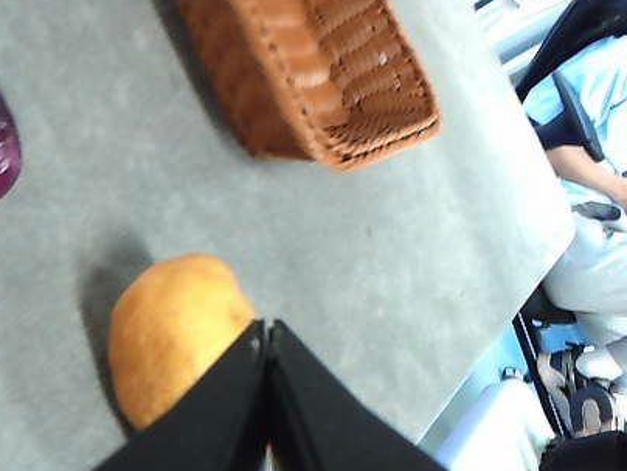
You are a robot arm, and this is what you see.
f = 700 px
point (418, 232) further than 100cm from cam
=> No.
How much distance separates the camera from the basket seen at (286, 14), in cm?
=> 47.5cm.
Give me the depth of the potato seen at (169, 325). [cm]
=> 25.6cm.
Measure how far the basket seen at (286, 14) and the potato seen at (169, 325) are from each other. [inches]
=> 11.3in.
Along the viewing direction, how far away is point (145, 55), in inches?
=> 14.3in.
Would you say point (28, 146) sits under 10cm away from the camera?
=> No.
